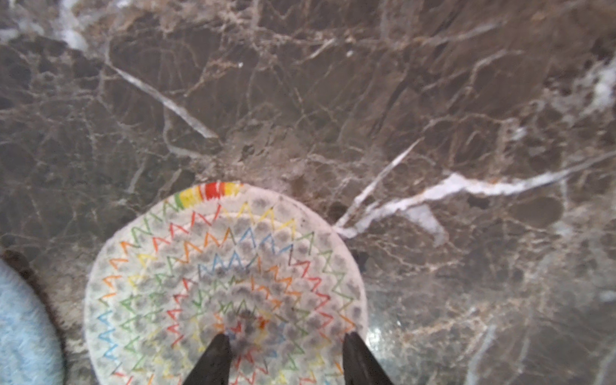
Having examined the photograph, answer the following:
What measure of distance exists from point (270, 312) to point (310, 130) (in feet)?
0.217

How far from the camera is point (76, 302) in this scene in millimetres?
92

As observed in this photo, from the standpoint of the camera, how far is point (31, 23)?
8.5cm

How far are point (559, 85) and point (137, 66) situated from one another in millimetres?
157

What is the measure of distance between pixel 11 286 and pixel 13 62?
0.078m

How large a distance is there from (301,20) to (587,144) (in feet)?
0.384

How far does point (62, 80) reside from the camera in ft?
0.287

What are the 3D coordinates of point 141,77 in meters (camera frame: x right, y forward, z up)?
(-0.062, 0.090, 0.040)

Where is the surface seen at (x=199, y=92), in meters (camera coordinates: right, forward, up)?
(-0.041, 0.093, 0.035)

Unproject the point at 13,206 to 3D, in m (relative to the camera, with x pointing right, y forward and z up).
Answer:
(-0.114, 0.088, -0.005)

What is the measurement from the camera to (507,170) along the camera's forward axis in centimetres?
10.6

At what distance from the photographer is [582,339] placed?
0.375ft

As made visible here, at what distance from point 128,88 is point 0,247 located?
3.07 inches

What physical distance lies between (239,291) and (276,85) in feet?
0.241

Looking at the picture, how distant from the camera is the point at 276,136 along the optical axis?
96mm

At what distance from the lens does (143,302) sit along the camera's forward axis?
0.090 meters

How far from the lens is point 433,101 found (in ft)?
0.333

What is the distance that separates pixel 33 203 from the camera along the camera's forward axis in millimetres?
89
